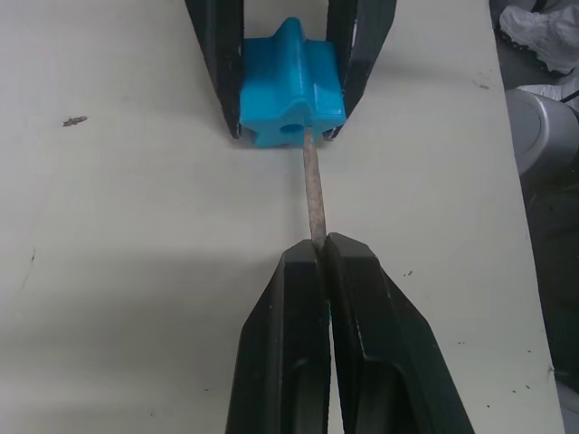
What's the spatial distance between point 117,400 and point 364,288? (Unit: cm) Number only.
7.3

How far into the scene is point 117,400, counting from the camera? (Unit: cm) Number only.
9.2

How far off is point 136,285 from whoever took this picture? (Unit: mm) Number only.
101

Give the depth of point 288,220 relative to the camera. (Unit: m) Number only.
0.113

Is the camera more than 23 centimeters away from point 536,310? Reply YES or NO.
NO

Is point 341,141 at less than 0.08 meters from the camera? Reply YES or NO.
NO

